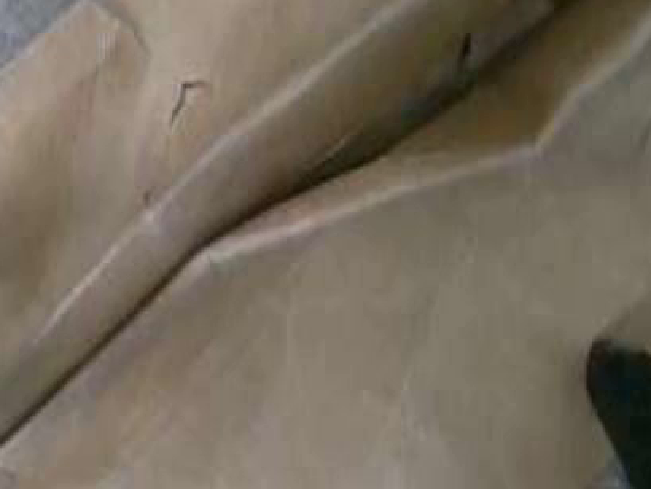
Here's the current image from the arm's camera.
How far is the surface at (446,408) located from the surface at (634,241)? Use centimetres. Round it. Number only. 3
How far is the surface at (148,448) located from the surface at (516,120)? Use centimetres. Round it. Number only. 7
How far is the surface at (417,117) located from the surface at (276,305)? Use centimetres. Round it. Number only. 3
distance from camera to the surface at (363,125)? Use centimetres. Round it. Number only. 13
